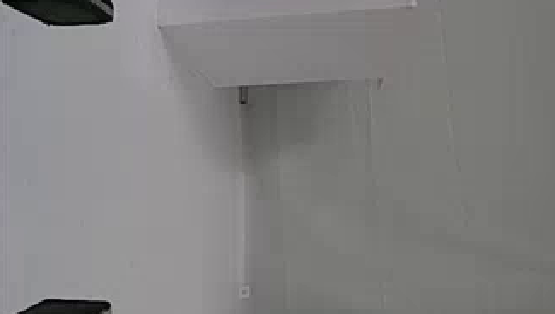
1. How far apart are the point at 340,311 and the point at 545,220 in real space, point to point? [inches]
~24.5 in.
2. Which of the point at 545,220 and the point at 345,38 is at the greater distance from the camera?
The point at 545,220.
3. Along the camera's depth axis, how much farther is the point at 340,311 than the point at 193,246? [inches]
~12.2 in.
